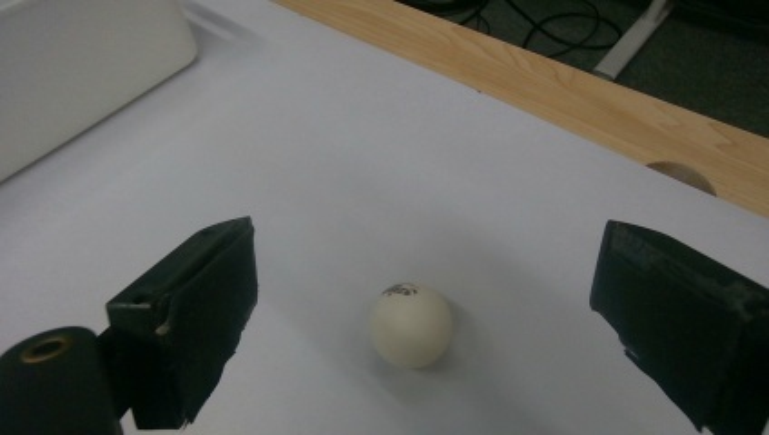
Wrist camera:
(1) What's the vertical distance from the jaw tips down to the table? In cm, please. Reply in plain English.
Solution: To bring its tips level with the table, the hand must descend 11.3 cm.
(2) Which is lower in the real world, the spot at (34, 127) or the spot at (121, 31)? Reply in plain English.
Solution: Of the spot at (34, 127) and the spot at (121, 31), the spot at (34, 127) is lower.
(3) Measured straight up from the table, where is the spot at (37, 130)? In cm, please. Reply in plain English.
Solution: Relative to the table, the height of the spot at (37, 130) is 2.4 cm.
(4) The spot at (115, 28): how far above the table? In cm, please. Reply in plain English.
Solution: Measured up from the table, the spot at (115, 28) is at 5.8 cm.
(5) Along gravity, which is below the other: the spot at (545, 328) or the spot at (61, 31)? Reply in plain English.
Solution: The one that's lower is the spot at (545, 328).
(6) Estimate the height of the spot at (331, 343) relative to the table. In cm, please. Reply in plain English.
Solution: Measured up from the table, the spot at (331, 343) is at 0.0 cm.
